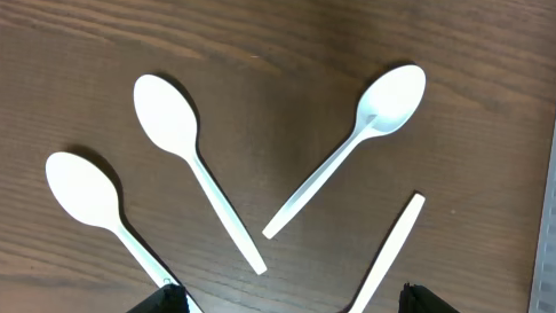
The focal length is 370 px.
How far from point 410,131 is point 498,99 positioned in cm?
7.6

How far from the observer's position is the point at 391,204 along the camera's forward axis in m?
0.28

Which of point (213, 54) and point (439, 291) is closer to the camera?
point (439, 291)

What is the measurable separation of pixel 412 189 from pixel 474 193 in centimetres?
4.8

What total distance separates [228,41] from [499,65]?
21.6 centimetres

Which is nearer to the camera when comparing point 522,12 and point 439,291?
point 439,291

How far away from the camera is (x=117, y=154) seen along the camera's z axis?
28.7 centimetres

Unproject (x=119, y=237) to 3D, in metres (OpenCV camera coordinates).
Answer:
(-0.117, 0.060, 0.274)

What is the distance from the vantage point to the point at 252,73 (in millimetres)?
295

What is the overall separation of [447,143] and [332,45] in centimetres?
11.8

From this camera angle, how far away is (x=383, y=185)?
279 mm

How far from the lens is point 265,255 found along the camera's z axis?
0.27 meters

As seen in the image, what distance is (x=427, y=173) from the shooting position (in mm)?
279

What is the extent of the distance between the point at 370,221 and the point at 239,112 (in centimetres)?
12.9

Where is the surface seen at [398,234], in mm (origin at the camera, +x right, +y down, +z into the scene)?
(90, 58, 273)

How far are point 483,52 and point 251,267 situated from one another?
248mm

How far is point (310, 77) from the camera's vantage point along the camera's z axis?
293 millimetres

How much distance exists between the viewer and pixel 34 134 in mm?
291

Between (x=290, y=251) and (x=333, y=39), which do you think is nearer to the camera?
(x=290, y=251)

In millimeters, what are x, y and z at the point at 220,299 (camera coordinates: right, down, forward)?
(-42, 105, 269)

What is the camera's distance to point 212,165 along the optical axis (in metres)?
0.28
